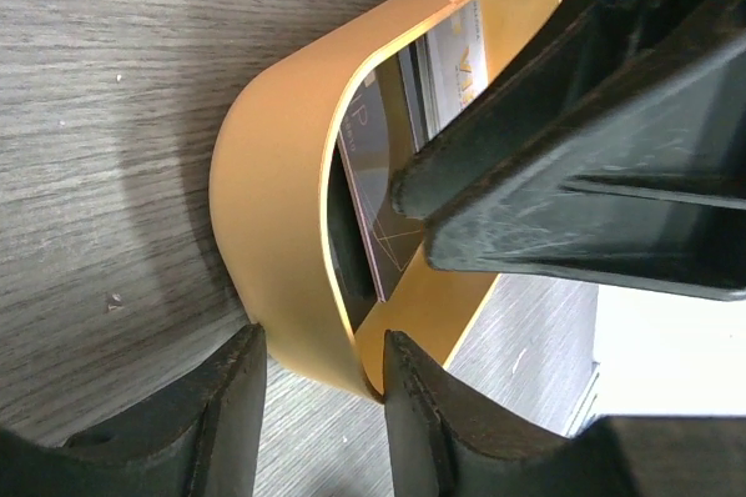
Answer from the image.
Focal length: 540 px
**Question:** How distant is the tan tray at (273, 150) from the gripper fingertips?
**Answer:** The gap between the jaw tips and the tan tray is about 0.054 m.

